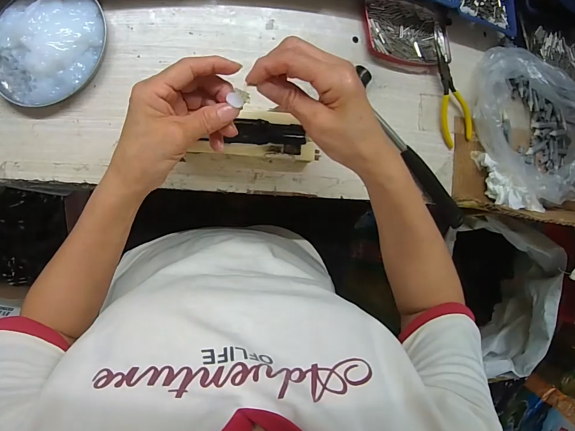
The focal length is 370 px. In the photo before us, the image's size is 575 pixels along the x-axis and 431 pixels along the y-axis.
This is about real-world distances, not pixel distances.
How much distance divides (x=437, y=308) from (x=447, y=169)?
18.8 centimetres

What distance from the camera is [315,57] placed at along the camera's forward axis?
0.23 meters

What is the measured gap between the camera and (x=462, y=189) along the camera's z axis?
1.451ft

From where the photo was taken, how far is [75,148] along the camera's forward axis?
32.7 centimetres

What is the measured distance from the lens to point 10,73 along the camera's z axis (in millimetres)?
287

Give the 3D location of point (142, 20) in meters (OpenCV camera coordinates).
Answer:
(-0.140, -0.206, 0.321)

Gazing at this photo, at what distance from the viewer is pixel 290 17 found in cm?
36.0

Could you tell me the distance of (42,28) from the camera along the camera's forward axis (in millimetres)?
270

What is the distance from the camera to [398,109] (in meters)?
0.41

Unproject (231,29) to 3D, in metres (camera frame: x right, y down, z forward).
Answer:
(-0.049, -0.196, 0.347)

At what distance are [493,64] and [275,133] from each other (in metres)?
0.30

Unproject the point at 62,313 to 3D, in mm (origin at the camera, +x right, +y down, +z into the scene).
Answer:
(-193, 93, 271)

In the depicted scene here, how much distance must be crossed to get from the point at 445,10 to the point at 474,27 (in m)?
0.06

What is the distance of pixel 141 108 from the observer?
22.9 cm

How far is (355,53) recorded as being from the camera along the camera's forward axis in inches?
15.02

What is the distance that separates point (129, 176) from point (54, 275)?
12.3 cm
